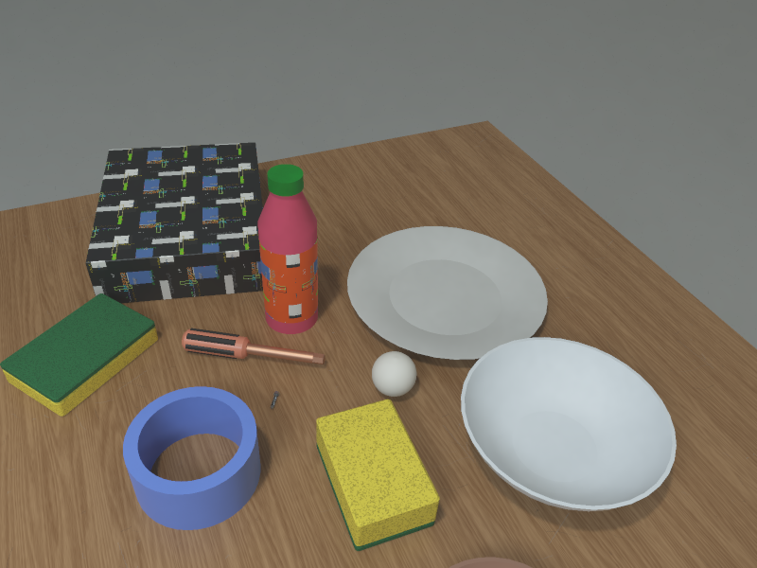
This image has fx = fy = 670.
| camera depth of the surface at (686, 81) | 332.4 centimetres |
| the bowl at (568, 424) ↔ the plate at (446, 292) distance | 19.1 centimetres |
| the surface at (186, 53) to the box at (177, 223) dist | 289.0 centimetres |
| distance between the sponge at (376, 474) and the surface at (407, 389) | 10.4 centimetres |
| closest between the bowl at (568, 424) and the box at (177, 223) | the bowl |
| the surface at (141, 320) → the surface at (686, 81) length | 338.0 centimetres |
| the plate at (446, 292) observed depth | 70.4 centimetres |
